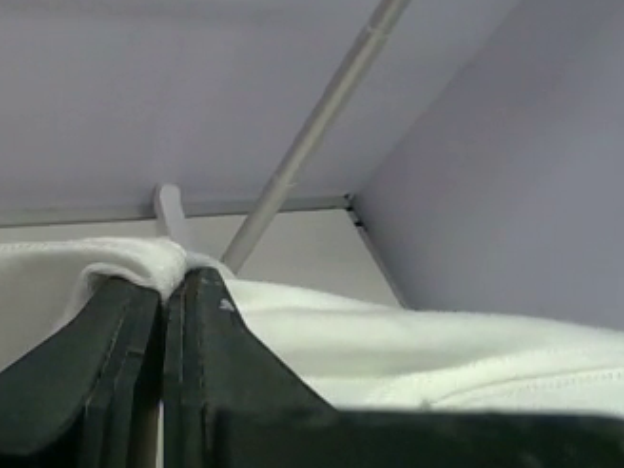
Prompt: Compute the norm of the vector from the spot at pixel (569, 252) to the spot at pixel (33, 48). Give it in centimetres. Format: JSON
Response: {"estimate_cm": 65.9}

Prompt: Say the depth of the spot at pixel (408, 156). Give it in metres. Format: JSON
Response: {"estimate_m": 1.123}

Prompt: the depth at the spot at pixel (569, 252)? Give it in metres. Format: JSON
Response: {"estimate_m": 0.944}

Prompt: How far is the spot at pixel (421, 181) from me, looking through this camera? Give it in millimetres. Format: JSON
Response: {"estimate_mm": 1108}

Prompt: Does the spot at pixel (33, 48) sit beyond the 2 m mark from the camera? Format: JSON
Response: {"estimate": false}

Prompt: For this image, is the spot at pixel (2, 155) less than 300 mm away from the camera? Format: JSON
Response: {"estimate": false}

